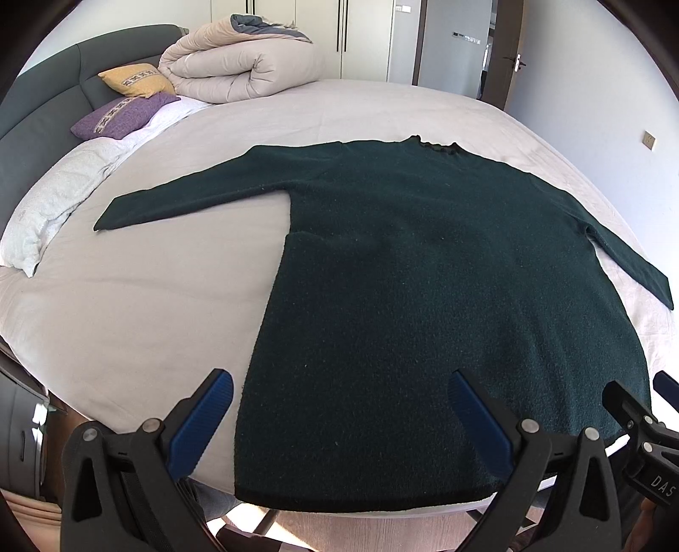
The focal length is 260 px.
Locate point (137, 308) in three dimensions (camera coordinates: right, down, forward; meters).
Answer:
(-0.195, 0.015, 0.195)

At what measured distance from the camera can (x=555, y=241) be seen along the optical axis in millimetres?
258

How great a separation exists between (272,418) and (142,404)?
0.11 m

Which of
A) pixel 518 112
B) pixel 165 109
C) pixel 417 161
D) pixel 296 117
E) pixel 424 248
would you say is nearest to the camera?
pixel 424 248

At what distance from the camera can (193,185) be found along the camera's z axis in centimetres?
33.5

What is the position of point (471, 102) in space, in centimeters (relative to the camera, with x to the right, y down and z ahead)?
(66.5, -96.0, 92.3)

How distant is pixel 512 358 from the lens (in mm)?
165

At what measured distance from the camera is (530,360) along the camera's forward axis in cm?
16.2

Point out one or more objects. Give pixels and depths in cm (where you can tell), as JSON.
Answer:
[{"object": "grey headboard", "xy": [43, 106]}, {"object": "yellow pillow", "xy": [136, 80]}, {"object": "purple pillow", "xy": [123, 114]}, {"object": "rolled beige duvet", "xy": [241, 68]}, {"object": "bed", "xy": [148, 306], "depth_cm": 19.8}]

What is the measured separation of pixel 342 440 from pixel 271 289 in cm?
12.6

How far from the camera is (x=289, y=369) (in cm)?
16.4

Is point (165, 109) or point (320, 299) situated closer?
point (320, 299)

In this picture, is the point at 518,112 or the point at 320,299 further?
the point at 518,112

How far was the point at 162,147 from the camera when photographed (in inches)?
20.13

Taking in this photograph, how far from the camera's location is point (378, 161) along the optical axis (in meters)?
0.35

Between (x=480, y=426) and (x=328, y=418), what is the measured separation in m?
0.10

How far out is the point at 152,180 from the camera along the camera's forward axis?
383mm

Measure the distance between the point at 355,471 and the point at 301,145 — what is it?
485 millimetres
